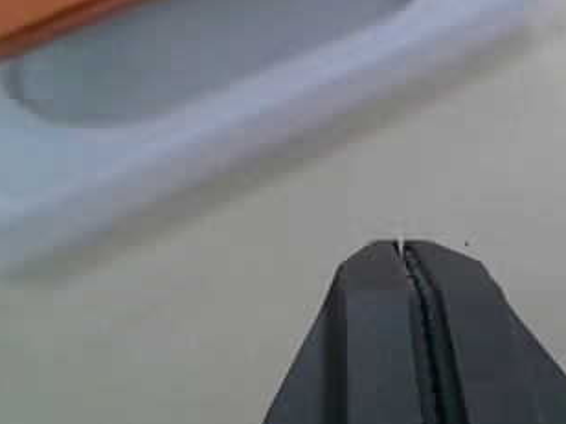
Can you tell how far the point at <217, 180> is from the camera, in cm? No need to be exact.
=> 20
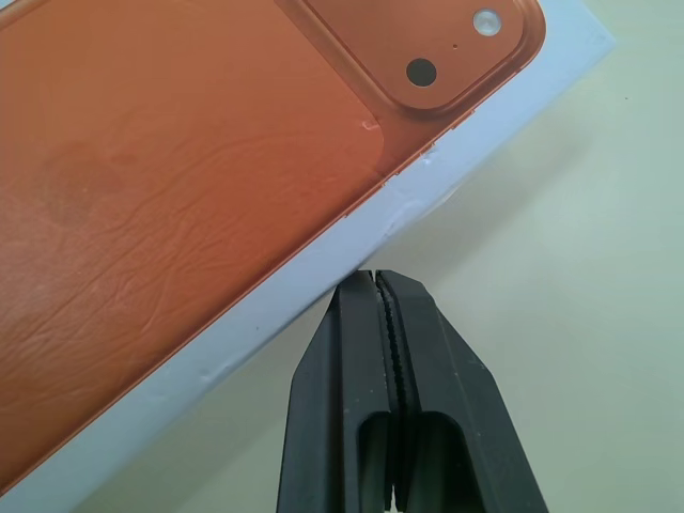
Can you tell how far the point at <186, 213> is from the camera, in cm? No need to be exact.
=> 9
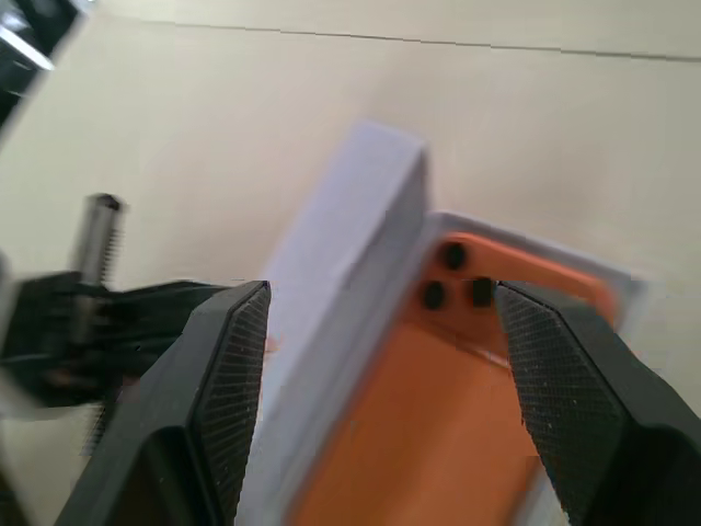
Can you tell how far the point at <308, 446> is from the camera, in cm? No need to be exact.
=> 21
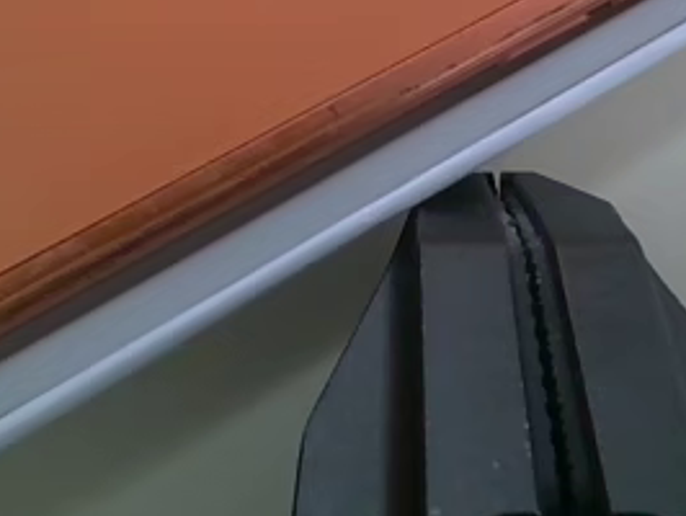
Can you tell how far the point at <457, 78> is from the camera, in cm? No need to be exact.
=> 9
